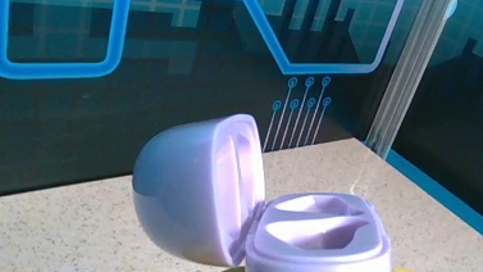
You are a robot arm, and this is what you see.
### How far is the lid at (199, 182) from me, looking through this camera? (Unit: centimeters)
approximately 7.6 cm

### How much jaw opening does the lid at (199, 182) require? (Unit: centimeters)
approximately 2.4 cm

